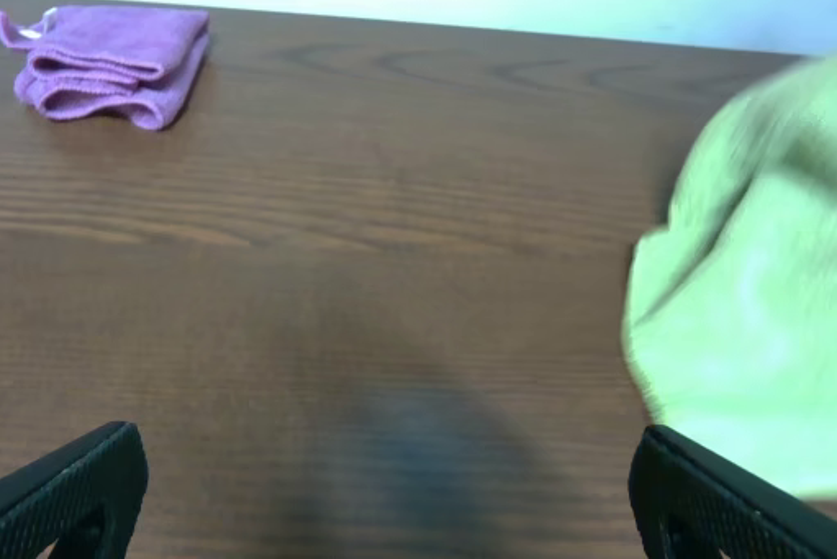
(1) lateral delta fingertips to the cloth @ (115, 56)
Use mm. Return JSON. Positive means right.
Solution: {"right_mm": -186}
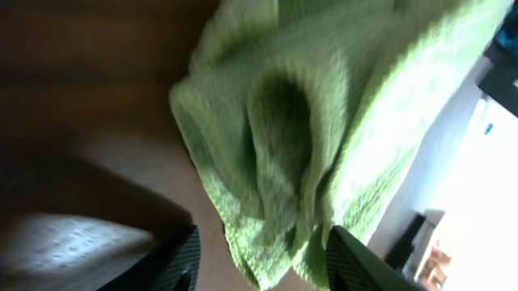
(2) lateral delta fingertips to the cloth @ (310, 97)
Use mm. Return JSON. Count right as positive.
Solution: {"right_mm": 14}
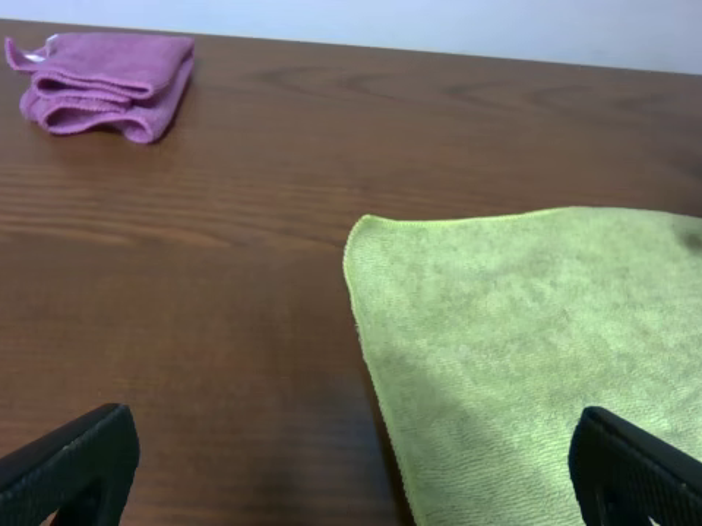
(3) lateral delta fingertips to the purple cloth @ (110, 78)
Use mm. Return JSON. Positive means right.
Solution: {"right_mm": -186}
